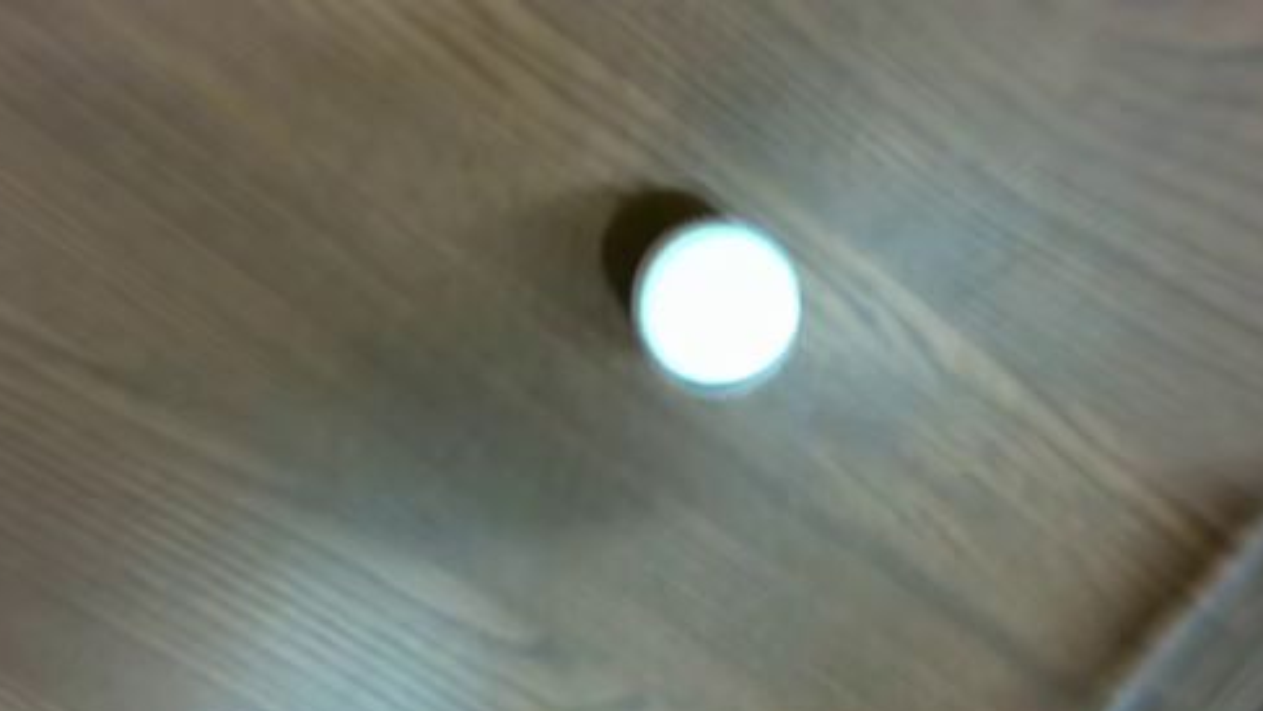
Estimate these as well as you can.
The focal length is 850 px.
**Question:** Let's figure out how wide the white cap at column 717, row 284 is. In inches, please.
**Answer:** 1.2 inches

**Question:** Camera distance of the white cap at column 717, row 284? In inches, please.
**Answer:** 6.0 inches

